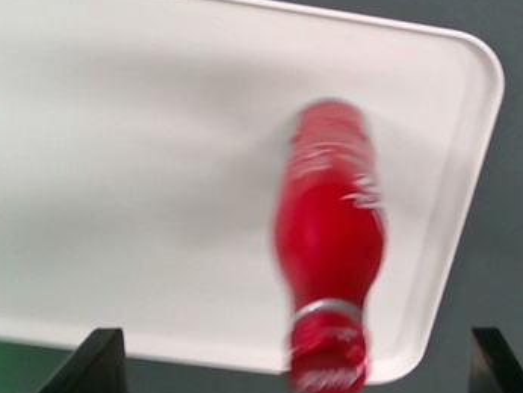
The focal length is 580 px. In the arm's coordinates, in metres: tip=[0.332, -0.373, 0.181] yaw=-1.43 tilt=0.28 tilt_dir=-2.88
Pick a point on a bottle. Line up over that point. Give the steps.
Bottle: pixel (328, 213)
Going straight down, the gripper lands at: (295, 183)
Gap right in the image ≈ 0.012 m
Gap up in the image ≈ -0.003 m
Image right, in the arm's axes = (cos(yaw), sin(yaw)) = (cos(-1.43), sin(-1.43)) = (0.140, -0.990)
Image up, in the arm's axes = (-sin(yaw), cos(yaw)) = (0.990, 0.140)
Move = gap right × image right + gap up × image up = 0.012 × (0.140, -0.990) + (-0.003) × (0.990, 0.140) = (-0.001, -0.012) m
Target = tip + move = (0.332, -0.373) + (-0.001, -0.012) = (0.331, -0.385) m
Length of the move = √((-0.001)² + (-0.012)²) = 0.012 m
Lined up before moving (within 0.02 m)? 0.012 < 0.02, so yes
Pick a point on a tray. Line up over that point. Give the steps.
Tray: pixel (65, 154)
Going straight down, the gripper lands at: (295, 183)
Gap right in the image ≈ -0.135 m
Gap up in the image ≈ -0.026 m (measured in the arm's xy plane; from this camera angle, the point appears above the landing spot)
Image right, in the arm's axes = (cos(yaw), sin(yaw)) = (cos(-1.43), sin(-1.43)) = (0.140, -0.990)
Image up, in the arm's axes = (-sin(yaw), cos(yaw)) = (0.990, 0.140)
Move = gap right × image right + gap up × image up = -0.135 × (0.140, -0.990) + (-0.026) × (0.990, 0.140) = (-0.045, 0.130) m
Target = tip + move = (0.332, -0.373) + (-0.045, 0.130) = (0.287, -0.243) m
Length of the move = √((-0.045)² + 0.130²) = 0.138 m
Lined up before moving (within 0.02 m)? 0.138 ≥ 0.02, so no
